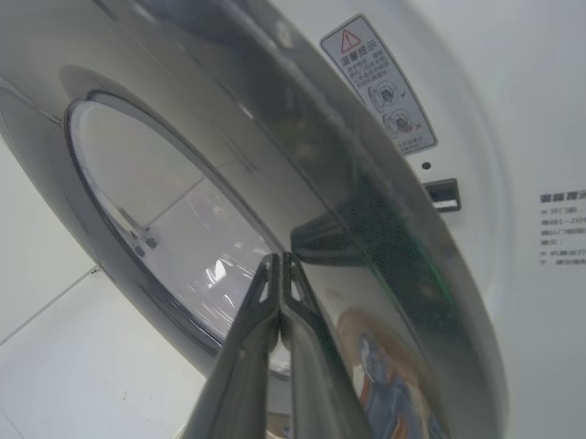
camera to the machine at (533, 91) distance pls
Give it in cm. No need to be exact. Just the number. 14
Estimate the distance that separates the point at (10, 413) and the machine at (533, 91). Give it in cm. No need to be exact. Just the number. 164
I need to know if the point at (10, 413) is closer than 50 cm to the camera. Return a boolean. false
